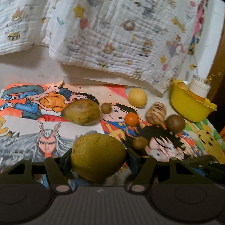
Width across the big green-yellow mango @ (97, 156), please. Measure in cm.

5.3

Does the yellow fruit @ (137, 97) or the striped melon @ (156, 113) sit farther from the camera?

yellow fruit

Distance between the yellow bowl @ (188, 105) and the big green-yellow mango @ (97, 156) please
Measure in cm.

39.9

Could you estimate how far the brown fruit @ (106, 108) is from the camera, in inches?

11.8

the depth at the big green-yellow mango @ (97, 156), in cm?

11.4

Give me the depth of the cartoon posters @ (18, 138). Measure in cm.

18.0

